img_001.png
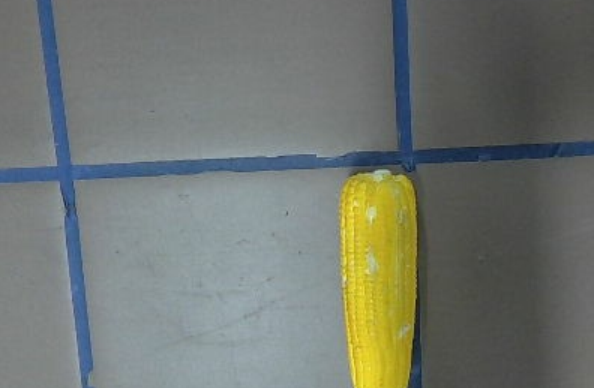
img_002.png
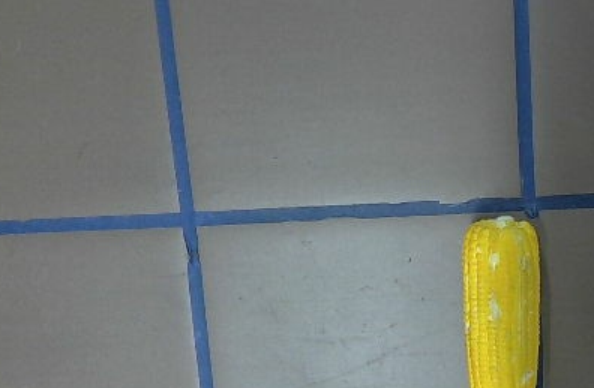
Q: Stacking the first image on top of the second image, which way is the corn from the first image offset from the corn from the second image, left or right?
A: left
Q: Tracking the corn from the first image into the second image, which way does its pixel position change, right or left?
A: right
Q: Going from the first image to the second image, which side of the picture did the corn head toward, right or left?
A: right
